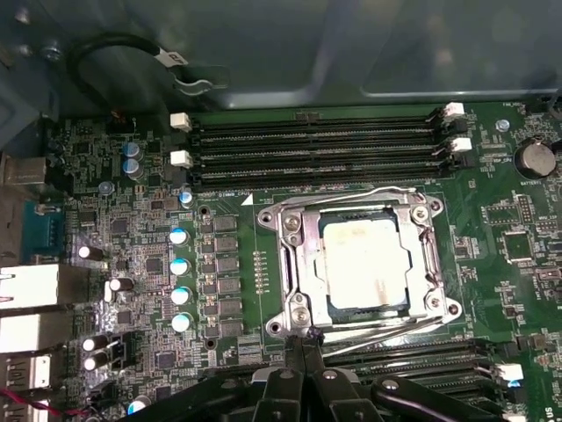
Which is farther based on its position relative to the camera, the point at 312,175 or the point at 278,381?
the point at 312,175

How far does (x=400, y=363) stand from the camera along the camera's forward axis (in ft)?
0.571

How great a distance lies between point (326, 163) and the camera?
7.59 inches

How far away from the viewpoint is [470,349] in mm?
178

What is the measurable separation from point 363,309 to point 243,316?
2.39 inches

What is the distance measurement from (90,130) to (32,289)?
0.296ft

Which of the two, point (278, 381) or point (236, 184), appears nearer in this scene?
point (278, 381)

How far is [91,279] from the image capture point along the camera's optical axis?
0.173m

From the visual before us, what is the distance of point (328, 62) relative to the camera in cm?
16.9

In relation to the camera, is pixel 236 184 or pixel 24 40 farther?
pixel 236 184

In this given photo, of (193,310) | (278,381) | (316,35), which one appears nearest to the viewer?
(278,381)

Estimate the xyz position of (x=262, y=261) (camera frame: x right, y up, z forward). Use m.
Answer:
(-0.009, -0.024, 0.182)

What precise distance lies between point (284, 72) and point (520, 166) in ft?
0.488

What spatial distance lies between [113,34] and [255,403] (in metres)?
0.144

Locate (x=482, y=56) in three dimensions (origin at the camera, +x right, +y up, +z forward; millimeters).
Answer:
(101, 80, 172)

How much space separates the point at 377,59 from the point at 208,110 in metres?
0.094

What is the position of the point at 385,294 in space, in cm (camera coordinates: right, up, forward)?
(5.4, -4.0, 17.6)

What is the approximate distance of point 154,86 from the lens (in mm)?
172

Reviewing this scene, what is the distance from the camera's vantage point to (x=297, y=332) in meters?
0.173

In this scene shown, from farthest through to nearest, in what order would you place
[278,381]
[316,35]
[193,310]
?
[193,310] > [316,35] > [278,381]

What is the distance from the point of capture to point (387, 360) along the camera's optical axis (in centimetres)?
17.4

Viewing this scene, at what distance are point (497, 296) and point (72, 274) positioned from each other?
0.217 meters

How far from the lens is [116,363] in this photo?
160 mm
